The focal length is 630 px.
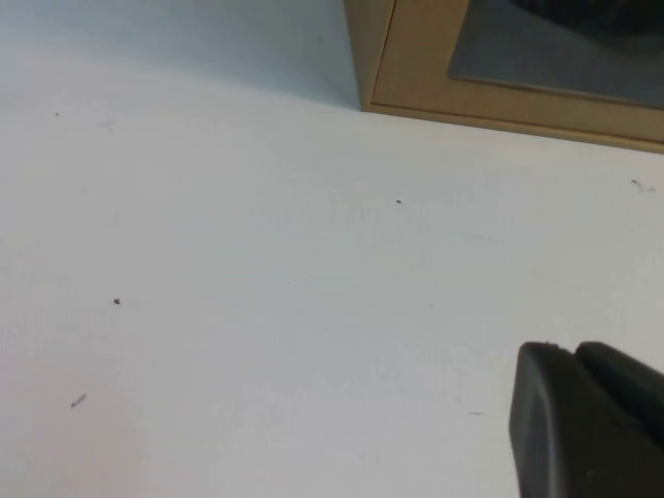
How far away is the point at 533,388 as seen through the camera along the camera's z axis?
4.09 inches

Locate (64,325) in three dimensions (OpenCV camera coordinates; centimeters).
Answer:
(-11.0, 2.9, 25.9)

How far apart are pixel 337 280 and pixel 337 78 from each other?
0.632 ft

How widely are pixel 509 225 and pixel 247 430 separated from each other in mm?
192

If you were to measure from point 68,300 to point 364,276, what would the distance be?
13.3 cm

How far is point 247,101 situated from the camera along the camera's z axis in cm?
40.1

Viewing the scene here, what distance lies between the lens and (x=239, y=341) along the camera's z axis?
0.267m

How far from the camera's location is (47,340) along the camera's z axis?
252mm

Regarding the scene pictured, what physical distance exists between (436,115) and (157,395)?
25.0 centimetres

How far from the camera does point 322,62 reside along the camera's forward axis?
1.482 feet

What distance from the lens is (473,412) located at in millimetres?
263

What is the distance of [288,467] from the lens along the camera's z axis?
0.230m

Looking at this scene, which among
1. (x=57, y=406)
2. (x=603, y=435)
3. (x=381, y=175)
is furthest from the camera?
(x=381, y=175)

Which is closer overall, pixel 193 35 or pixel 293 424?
pixel 293 424

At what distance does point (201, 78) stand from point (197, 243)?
6.03 inches

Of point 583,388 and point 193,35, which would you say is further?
point 193,35

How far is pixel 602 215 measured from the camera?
0.372 meters

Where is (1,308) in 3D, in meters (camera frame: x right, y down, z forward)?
(-0.135, 0.022, 0.259)

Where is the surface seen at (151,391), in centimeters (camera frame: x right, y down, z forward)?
(-7.0, 5.3, 24.3)

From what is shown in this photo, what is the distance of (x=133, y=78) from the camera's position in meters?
0.398

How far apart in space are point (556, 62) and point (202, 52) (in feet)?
0.757

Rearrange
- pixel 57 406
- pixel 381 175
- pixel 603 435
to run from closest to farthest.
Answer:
pixel 603 435 < pixel 57 406 < pixel 381 175

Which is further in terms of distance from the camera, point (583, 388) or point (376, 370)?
point (376, 370)
